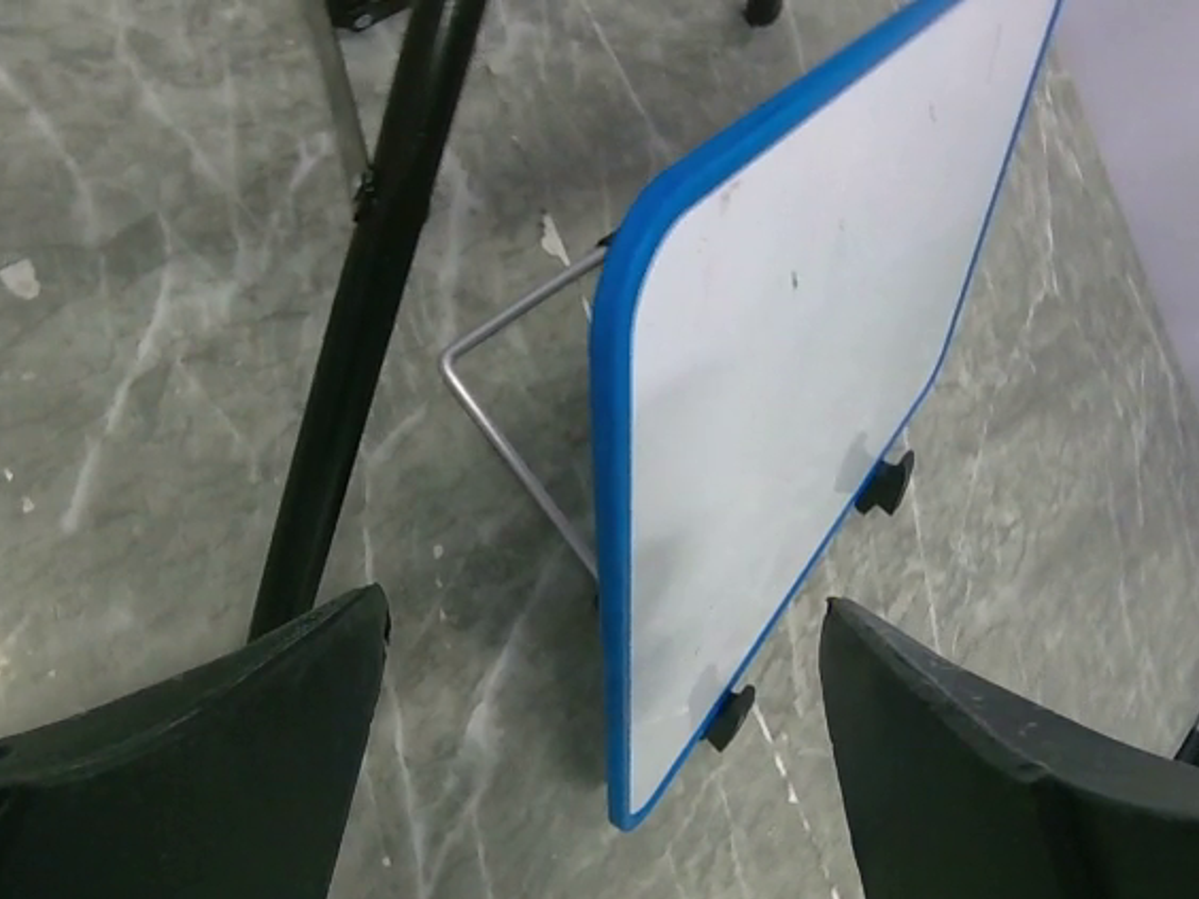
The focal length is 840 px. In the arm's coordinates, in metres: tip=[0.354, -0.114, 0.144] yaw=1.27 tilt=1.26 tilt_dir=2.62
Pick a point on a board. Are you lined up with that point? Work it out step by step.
Board: pixel (781, 287)
Where the gripper would land, going straight down: (368, 679)
Offset right in the picture ≈ 0.033 m
Offset up in the picture ≈ 0.072 m
Picture right, in the arm's axes = (cos(yaw), sin(yaw)) = (cos(1.27), sin(1.27)) = (0.296, 0.955)
Picture up, in the arm's axes = (-sin(yaw), cos(yaw)) = (-0.955, 0.296)
Move = offset right × picture right + offset up × picture up = 0.033 × (0.296, 0.955) + 0.072 × (-0.955, 0.296) = (-0.059, 0.053) m
Goal = tip + move = (0.354, -0.114) + (-0.059, 0.053) = (0.295, -0.061) m
Distance to move = √((-0.059)² + 0.053²) = 0.079 m
Lined up (within 0.02 m)? 0.079 ≥ 0.02, so no
